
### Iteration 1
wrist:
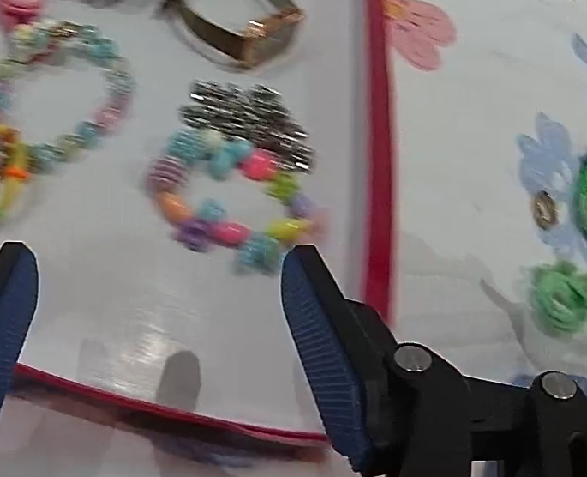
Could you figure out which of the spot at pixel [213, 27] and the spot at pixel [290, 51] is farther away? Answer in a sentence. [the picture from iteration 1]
Out of the spot at pixel [213, 27] and the spot at pixel [290, 51], the one further from the camera is the spot at pixel [290, 51].

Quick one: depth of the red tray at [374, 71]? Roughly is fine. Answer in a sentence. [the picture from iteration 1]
The z-distance from the camera to the red tray at [374, 71] is 24 cm.


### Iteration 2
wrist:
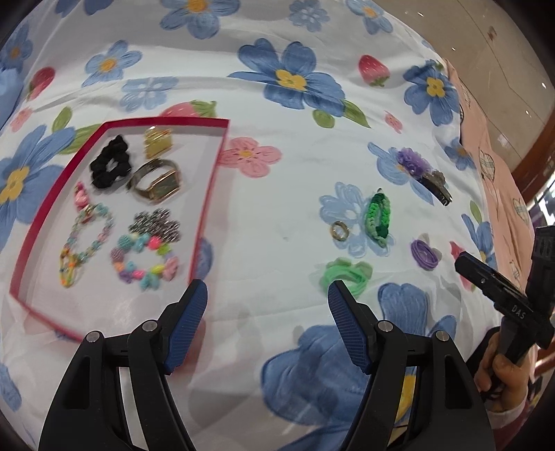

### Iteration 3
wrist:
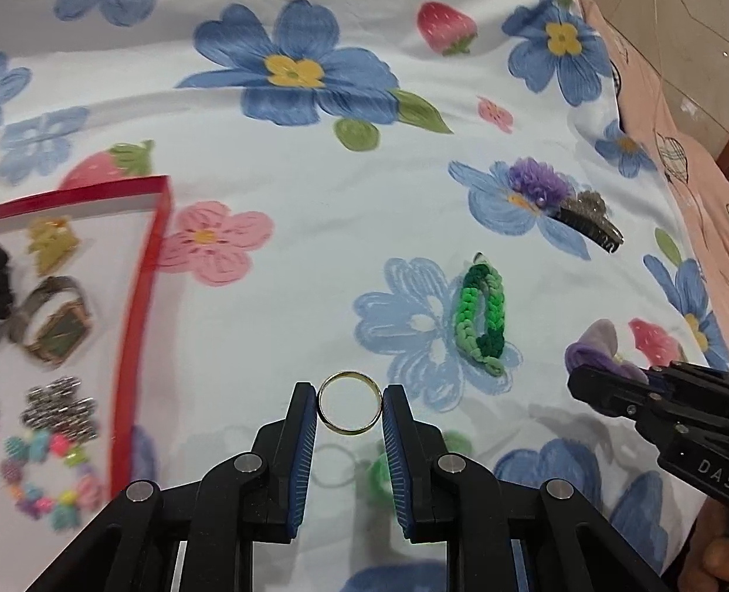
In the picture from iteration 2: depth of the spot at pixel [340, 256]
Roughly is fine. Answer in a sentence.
In camera coordinates, the spot at pixel [340, 256] has a depth of 21 cm.

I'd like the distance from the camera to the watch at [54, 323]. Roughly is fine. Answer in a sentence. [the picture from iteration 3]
From the lens, the watch at [54, 323] is about 14 cm away.

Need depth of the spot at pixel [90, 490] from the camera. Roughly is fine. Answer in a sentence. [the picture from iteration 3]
The spot at pixel [90, 490] lies at roughly 11 cm from the camera.

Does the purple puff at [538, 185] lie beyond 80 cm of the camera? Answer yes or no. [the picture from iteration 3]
no

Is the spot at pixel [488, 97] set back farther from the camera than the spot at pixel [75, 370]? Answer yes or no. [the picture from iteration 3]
yes

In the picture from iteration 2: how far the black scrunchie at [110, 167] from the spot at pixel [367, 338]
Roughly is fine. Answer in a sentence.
The segment joining the black scrunchie at [110, 167] and the spot at pixel [367, 338] has a length of 30 cm.

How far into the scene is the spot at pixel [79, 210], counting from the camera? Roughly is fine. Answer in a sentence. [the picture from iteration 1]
Relative to the camera, the spot at pixel [79, 210] sits at a depth of 17 cm.

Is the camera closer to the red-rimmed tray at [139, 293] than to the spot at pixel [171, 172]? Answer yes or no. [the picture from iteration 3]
yes

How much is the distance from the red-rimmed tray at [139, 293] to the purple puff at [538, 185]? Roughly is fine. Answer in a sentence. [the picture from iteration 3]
The direct distance between the red-rimmed tray at [139, 293] and the purple puff at [538, 185] works out to 39 cm.

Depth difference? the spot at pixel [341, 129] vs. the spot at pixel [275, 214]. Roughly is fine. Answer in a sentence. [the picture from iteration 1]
The additional distance from the camera to the spot at pixel [341, 129], beyond the spot at pixel [275, 214], is 3 cm.

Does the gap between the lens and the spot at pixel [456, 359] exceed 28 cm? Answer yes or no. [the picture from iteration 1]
no

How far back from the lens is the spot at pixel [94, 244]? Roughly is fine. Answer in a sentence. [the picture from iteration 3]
The estimated depth of the spot at pixel [94, 244] from the camera is 20 cm.

